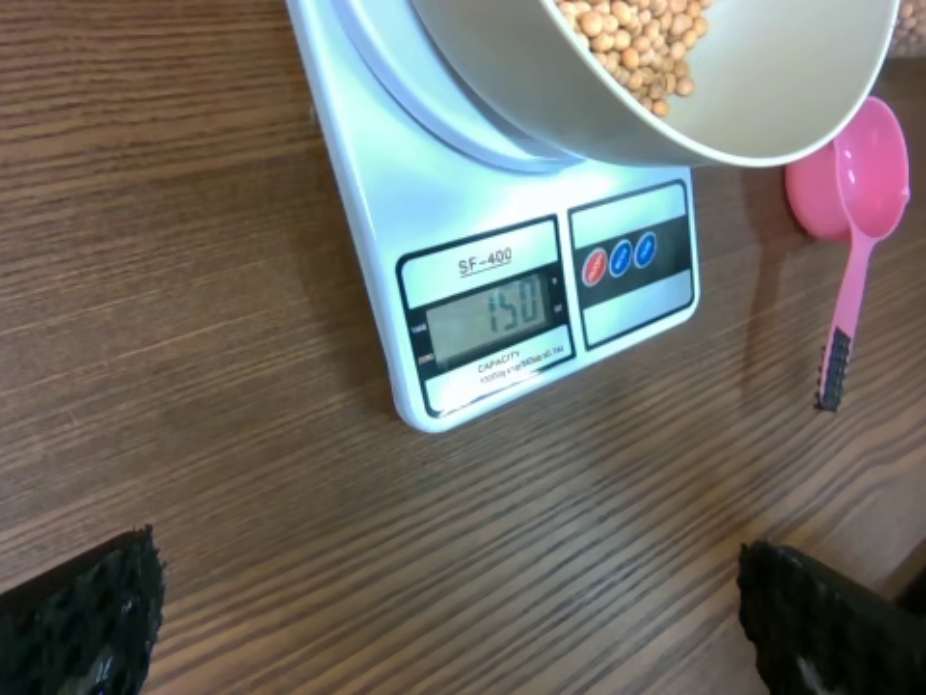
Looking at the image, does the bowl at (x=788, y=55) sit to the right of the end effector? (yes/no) yes
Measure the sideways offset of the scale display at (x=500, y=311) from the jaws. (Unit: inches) 0.5 inches right
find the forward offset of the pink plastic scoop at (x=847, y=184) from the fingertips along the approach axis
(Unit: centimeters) around 26.5 centimeters
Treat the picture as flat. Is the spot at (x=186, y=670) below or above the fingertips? below
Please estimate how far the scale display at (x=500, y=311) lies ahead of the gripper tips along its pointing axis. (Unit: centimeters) around 13.0 centimeters
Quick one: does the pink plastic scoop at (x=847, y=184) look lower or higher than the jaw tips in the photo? higher
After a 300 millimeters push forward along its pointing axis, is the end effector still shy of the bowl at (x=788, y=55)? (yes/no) no
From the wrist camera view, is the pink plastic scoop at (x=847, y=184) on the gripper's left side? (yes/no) no
